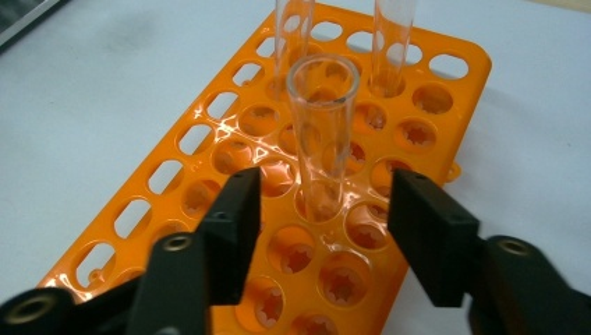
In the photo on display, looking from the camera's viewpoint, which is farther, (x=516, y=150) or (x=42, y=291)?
(x=516, y=150)

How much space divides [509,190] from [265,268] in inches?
5.47

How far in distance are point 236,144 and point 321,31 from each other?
0.086 metres

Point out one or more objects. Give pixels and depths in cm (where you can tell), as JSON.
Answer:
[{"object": "uncapped clear tube", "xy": [324, 133]}, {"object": "orange rack", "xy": [174, 182], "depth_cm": 14.0}]

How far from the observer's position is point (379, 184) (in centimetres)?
12.5

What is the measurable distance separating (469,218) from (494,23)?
0.217 meters

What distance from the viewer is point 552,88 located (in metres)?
0.187

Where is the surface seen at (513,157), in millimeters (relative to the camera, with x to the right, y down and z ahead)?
(124, -6, 171)

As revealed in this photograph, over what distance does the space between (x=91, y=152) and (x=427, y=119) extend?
0.706 feet

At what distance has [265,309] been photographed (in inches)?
4.39

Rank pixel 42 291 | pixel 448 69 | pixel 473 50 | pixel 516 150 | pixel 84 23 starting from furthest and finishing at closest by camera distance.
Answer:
pixel 84 23, pixel 448 69, pixel 516 150, pixel 473 50, pixel 42 291

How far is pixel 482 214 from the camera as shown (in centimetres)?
15.9

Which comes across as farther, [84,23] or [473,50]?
[84,23]

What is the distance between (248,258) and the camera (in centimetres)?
8.0

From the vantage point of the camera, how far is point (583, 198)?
156 millimetres

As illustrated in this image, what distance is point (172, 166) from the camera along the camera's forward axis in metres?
0.193

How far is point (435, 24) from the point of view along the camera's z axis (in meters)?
0.223

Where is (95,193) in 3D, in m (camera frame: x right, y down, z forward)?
(-0.129, 0.017, 0.195)
